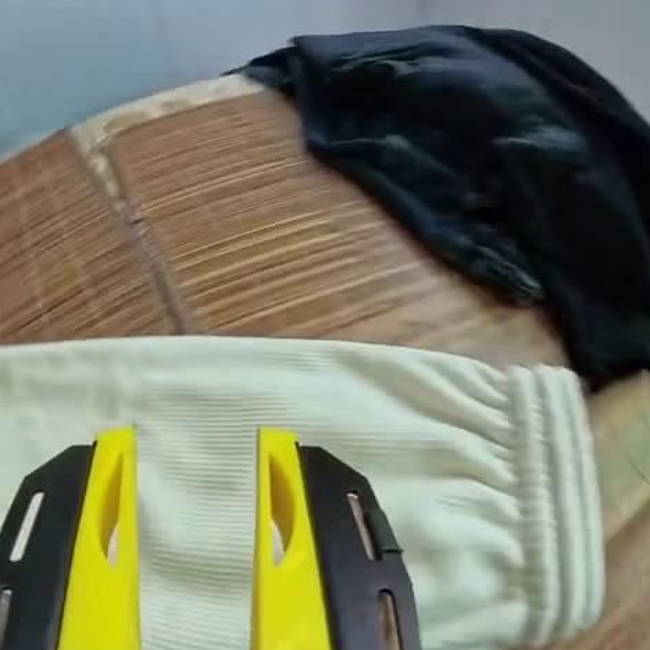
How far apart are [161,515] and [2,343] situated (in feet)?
0.98

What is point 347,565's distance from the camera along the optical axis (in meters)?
0.07

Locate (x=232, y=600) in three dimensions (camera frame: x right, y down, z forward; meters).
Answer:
(-0.049, 0.165, 0.190)

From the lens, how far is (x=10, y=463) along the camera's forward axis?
0.24 metres

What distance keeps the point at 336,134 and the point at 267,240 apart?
0.805ft

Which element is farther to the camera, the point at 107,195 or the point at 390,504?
the point at 107,195

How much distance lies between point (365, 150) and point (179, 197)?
247 mm

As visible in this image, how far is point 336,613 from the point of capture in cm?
5.9

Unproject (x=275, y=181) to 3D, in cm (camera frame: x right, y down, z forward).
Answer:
(-5.5, -18.9, 51.0)

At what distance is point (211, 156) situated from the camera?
0.56m

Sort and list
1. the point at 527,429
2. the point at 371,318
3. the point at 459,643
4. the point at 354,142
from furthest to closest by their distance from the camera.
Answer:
the point at 354,142 > the point at 371,318 > the point at 527,429 > the point at 459,643

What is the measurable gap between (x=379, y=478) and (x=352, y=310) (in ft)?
0.56

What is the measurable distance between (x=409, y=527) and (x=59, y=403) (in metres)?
0.29

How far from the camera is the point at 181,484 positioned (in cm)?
24.2

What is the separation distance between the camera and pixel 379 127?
1.715ft

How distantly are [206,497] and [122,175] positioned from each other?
0.51 metres

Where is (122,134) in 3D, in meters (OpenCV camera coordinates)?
(-0.323, -0.366, 0.615)

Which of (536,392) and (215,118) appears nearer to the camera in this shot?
(536,392)

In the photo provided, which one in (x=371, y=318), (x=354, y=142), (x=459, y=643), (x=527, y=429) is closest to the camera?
(x=459, y=643)

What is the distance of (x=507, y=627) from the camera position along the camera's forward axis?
0.596ft

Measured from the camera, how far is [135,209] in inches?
18.60

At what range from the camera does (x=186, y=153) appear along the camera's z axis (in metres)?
0.56

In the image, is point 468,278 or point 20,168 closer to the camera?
point 468,278
